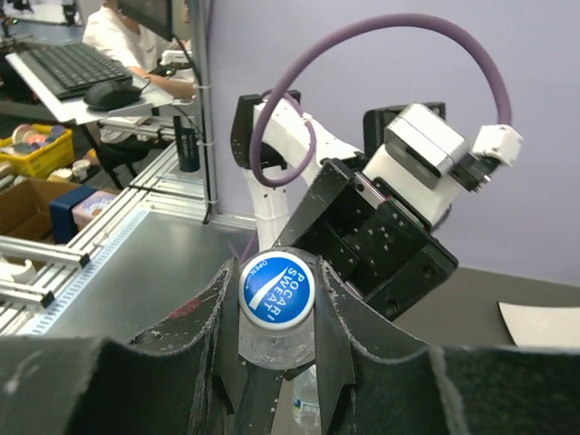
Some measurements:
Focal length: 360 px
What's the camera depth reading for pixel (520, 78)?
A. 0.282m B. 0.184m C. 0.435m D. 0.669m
D
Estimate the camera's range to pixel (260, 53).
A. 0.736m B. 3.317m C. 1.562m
A
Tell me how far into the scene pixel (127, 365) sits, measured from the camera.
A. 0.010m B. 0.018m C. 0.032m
C
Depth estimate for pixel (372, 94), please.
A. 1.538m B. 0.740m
B
